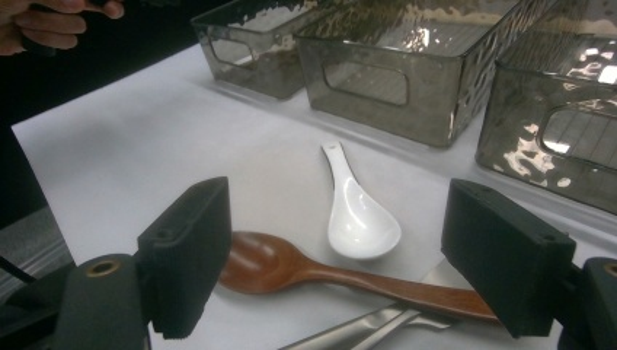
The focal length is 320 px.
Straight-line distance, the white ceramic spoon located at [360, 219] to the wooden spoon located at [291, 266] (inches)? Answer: Around 2.1in.
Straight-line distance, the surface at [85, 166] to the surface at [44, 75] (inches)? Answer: Around 26.6in.
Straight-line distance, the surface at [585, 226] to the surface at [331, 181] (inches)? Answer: Around 6.3in.
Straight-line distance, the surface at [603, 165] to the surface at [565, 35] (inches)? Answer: Around 7.5in.
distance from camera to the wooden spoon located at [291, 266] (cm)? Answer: I'd say 18.3cm.
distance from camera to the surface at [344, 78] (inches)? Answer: Approximately 10.7in.
